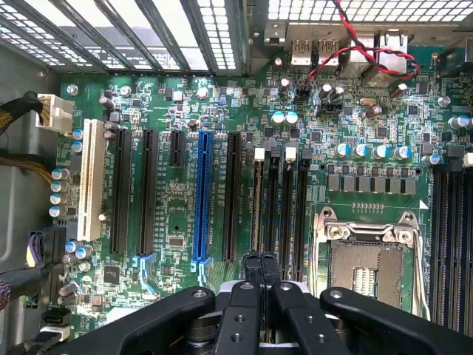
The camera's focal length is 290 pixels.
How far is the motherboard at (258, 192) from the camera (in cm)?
20.4
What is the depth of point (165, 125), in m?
0.214
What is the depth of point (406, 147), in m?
0.195
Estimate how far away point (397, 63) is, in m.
0.176
